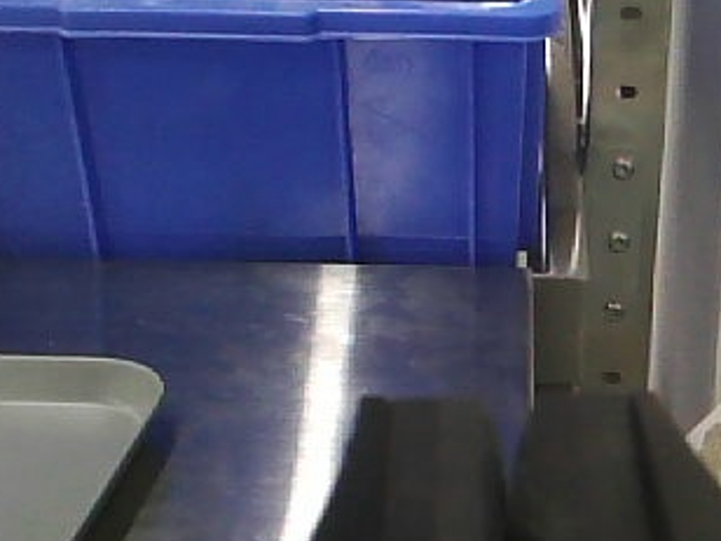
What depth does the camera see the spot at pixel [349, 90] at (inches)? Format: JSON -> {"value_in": 22.0}
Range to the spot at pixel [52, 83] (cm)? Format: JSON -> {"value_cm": 57.8}
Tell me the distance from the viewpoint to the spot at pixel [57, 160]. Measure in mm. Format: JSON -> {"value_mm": 601}
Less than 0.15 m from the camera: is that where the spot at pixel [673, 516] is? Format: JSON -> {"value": true}
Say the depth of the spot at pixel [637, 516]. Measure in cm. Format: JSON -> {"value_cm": 9.4}
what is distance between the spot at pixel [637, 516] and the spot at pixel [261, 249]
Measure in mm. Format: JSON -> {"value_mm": 526}
